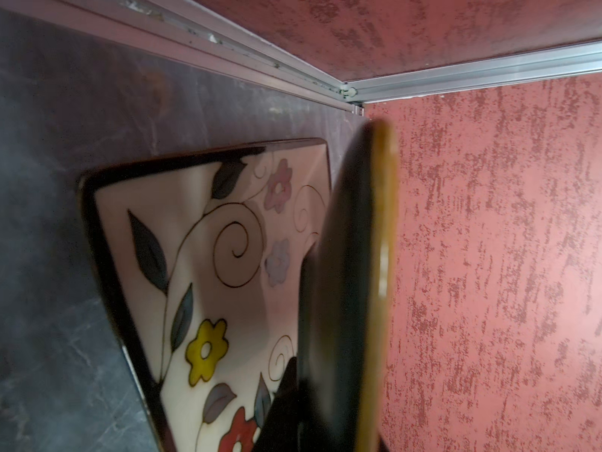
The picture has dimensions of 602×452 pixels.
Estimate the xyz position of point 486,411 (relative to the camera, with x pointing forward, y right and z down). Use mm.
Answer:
(512, 394, 366)

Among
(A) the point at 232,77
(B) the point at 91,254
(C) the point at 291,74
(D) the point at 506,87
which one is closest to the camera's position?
(B) the point at 91,254

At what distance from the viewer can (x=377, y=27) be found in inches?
9.51

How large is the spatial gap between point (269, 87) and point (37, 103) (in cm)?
14.0

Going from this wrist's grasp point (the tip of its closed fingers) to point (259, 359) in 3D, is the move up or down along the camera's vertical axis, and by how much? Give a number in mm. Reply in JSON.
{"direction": "down", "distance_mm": 45}

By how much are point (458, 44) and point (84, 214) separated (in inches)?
15.30

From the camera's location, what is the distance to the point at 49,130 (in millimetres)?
97

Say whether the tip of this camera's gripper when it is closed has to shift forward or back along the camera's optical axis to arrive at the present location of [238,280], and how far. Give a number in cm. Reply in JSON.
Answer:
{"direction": "forward", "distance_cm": 7.8}

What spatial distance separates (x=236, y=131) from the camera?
0.174 meters

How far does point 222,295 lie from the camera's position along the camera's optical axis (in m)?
0.162

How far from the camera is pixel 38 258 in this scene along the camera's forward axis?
97 mm

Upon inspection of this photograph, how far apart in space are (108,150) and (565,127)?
0.545 metres

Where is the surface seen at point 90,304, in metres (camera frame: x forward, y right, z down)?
(0.111, -0.086, 0.030)

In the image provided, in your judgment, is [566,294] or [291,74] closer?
[291,74]

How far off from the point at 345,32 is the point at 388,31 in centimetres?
4.4

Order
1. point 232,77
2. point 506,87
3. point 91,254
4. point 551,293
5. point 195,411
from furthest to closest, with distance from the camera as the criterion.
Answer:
1. point 551,293
2. point 506,87
3. point 232,77
4. point 195,411
5. point 91,254

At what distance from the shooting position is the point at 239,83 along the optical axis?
0.173 meters

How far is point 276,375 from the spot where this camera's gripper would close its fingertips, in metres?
0.146

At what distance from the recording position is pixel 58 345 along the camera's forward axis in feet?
0.340

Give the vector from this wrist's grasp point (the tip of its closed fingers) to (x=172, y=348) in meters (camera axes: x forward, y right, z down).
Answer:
(0.036, -0.069, 0.006)

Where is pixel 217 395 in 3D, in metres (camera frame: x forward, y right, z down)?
(0.163, -0.051, 0.098)

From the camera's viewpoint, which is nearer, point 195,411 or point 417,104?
point 195,411

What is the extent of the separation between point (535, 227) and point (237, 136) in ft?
1.613

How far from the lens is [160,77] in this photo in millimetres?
128

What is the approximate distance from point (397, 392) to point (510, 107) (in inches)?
24.17

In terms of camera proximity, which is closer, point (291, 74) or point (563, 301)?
point (291, 74)

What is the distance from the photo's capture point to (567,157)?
0.357 metres
